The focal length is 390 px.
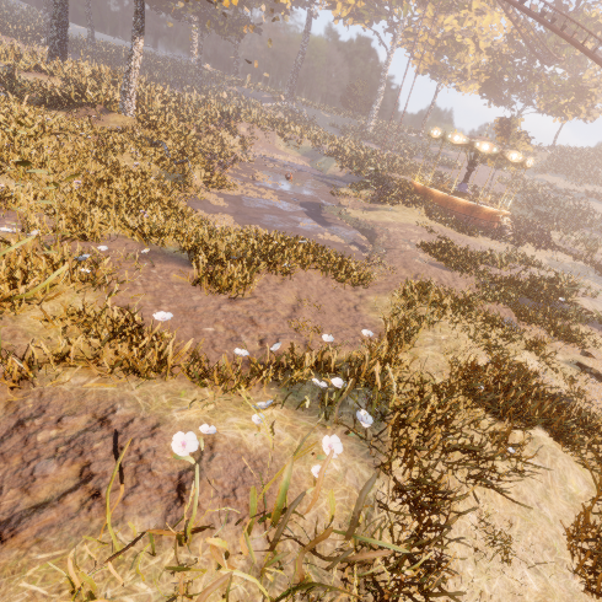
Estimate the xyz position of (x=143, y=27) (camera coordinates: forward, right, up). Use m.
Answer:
(19.67, -7.16, 12.47)

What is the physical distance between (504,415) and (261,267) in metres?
5.68

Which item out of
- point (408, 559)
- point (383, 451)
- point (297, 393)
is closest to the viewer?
point (408, 559)

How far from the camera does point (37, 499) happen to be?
11.3ft

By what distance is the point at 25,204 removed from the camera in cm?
1028

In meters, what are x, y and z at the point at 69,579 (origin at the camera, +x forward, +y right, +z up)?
(2.73, -1.61, -1.95)

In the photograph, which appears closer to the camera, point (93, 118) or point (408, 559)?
point (408, 559)

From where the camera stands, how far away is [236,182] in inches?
829

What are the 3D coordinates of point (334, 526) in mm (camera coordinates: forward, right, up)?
(3624, 332, -2183)

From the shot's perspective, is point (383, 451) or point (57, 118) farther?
point (57, 118)

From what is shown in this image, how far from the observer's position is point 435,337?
763 cm

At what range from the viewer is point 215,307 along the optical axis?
736cm

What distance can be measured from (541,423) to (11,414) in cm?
769

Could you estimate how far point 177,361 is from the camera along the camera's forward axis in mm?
5559

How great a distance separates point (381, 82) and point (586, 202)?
110 ft

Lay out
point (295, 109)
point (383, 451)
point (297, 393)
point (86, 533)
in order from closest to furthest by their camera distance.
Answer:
point (86, 533), point (383, 451), point (297, 393), point (295, 109)

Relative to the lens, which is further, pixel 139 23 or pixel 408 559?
pixel 139 23

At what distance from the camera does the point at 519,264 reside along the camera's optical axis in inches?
745

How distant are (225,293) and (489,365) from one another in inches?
213

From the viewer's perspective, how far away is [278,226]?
15590mm

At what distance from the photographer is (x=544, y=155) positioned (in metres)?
64.6

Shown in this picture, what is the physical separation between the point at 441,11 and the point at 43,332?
66.1 m

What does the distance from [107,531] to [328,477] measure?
208 centimetres
